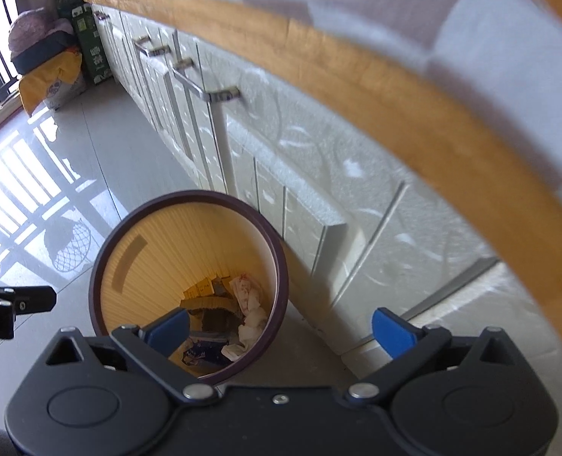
Which is farther from the spot the photo was taken from, the spot at pixel (305, 286) or the spot at pixel (409, 78)? Reply in plain English.
As for the spot at pixel (305, 286) and the spot at pixel (409, 78), the farther away is the spot at pixel (305, 286).
Which is at a greater distance from the camera, the spot at pixel (190, 272) or the spot at pixel (261, 209)? Reply in plain English.
Between the spot at pixel (190, 272) and the spot at pixel (261, 209), the object deeper in the scene is the spot at pixel (190, 272).
What is the depth value of the spot at pixel (287, 13)? Reply in plain English.
The distance from the camera to the spot at pixel (287, 13) is 7.4 cm.
How far would I have to move to get from the spot at pixel (409, 78) to the spot at pixel (271, 135) in a straight line? Reply in plain English.
Taking depth into account, the spot at pixel (409, 78) and the spot at pixel (271, 135) are 16.5 cm apart.
Given the spot at pixel (271, 135) and the spot at pixel (200, 11), return the one farther from the camera. Reply in plain English.
Checking the spot at pixel (271, 135) against the spot at pixel (200, 11), the farther from the camera turns out to be the spot at pixel (271, 135).
